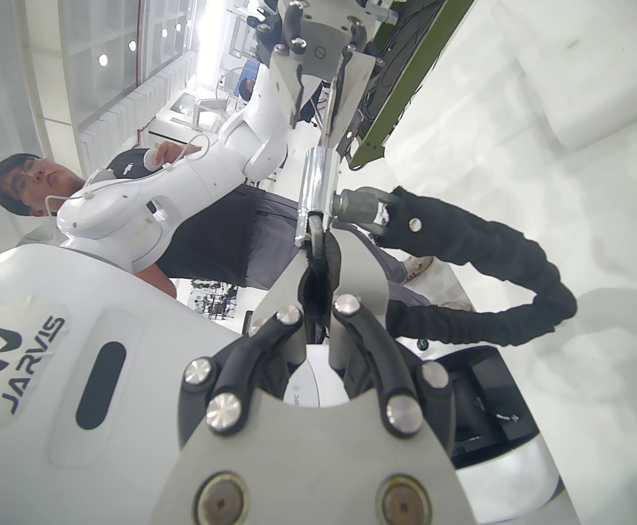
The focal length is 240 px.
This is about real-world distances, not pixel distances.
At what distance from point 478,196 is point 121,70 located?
6.652 meters

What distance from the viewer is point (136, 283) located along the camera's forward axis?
0.845 feet

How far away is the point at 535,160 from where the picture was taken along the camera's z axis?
0.278m

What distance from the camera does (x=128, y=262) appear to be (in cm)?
34.6

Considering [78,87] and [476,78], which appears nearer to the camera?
[476,78]

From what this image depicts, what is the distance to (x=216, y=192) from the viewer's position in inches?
16.66

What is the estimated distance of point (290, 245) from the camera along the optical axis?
0.858 m

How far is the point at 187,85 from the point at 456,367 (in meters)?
7.738

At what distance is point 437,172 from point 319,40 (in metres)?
0.332

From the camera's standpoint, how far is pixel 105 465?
166 millimetres

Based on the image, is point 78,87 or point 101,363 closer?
point 101,363

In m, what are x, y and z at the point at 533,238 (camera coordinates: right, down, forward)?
(0.252, -0.017, 0.268)

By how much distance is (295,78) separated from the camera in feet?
0.457

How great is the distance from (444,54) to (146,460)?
2.446 ft

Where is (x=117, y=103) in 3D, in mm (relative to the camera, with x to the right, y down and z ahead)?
(-3933, -2939, 4363)

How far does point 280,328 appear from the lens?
0.077m

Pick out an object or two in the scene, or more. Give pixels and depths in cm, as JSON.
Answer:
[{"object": "lock", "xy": [318, 184], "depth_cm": 12.0}]
